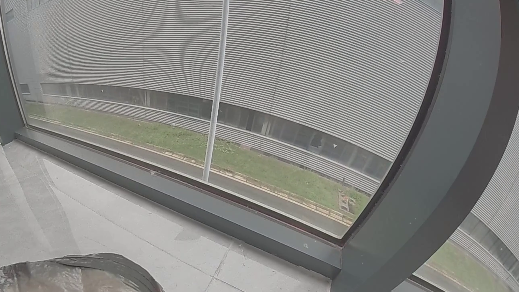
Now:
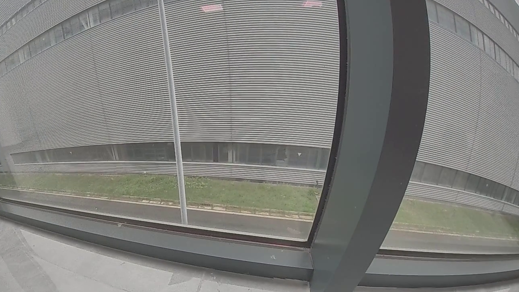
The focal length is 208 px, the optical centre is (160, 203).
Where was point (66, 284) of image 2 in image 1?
[87, 224]
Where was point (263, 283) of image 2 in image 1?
[287, 269]
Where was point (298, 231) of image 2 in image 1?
[333, 227]
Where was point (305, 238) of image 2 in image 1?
[339, 236]
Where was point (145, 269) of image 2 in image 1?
[172, 224]
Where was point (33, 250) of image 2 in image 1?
[55, 182]
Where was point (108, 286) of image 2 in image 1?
[131, 234]
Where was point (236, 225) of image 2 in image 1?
[276, 202]
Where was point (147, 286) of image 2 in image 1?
[172, 243]
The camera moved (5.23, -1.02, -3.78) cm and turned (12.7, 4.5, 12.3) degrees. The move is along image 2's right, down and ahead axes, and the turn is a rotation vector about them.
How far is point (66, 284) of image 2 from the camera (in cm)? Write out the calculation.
Same point in image 1: (87, 224)
Lens distortion: too large to triangulate
Estimated depth ≈ 50.8 cm
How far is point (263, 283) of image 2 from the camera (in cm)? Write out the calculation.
Same point in image 1: (287, 269)
Lens distortion: too large to triangulate
Estimated depth ≈ 43.2 cm
